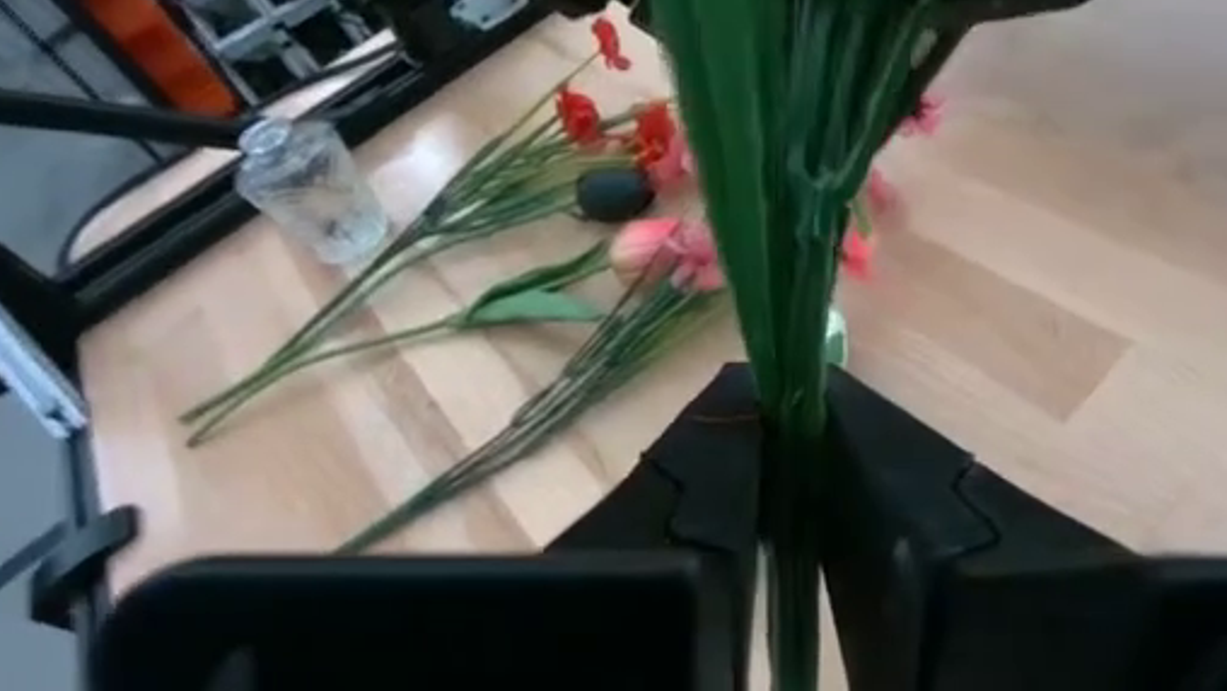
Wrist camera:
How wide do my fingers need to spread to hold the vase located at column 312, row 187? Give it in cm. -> roughly 6.6 centimetres
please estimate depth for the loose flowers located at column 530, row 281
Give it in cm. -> roughly 45.4 centimetres
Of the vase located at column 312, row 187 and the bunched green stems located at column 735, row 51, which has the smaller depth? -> the bunched green stems
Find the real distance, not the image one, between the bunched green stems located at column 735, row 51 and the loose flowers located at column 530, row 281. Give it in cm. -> roughly 39.6 centimetres
